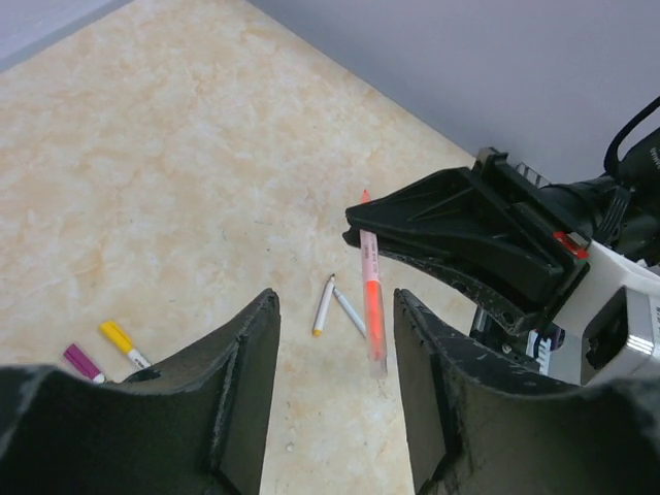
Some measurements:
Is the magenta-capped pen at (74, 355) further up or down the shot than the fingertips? Down.
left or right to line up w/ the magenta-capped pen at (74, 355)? Left.
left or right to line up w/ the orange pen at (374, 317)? Right.
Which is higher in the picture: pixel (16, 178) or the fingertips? Pixel (16, 178).
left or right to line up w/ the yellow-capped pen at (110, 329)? Left.
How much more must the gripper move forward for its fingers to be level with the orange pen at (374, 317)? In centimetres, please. Around 2.2 centimetres.
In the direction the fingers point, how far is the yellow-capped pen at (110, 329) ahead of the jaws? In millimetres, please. Around 116 millimetres.
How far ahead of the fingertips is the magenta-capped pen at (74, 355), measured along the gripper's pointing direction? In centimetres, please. Around 8.6 centimetres.
